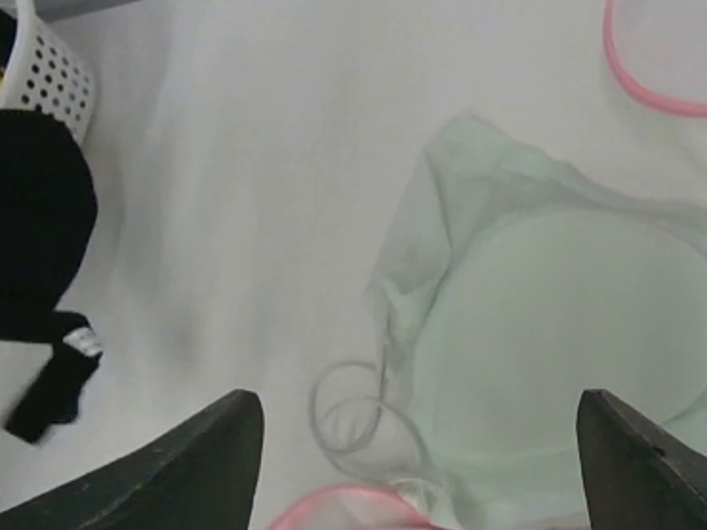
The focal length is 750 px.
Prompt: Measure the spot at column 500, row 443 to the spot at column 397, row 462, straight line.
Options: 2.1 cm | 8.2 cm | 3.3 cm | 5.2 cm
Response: 8.2 cm

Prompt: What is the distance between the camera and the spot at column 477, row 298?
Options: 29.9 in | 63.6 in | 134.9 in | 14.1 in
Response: 14.1 in

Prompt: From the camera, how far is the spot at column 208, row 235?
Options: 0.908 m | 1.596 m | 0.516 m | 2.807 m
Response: 0.516 m

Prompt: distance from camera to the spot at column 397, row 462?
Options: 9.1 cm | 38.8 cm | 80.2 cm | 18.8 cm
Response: 38.8 cm

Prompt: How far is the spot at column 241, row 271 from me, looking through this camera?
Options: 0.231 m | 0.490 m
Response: 0.490 m

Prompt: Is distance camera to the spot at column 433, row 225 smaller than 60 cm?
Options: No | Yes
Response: Yes

